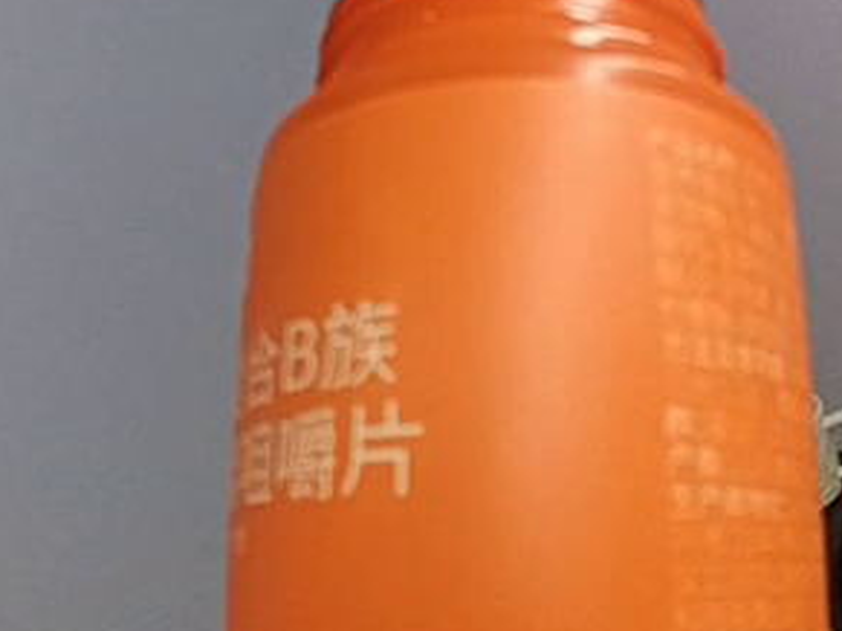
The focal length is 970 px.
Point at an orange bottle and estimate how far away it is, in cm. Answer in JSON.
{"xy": [530, 600], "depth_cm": 5.9}
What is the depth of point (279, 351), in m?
0.071
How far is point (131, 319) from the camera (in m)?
0.727
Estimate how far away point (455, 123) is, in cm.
7.2
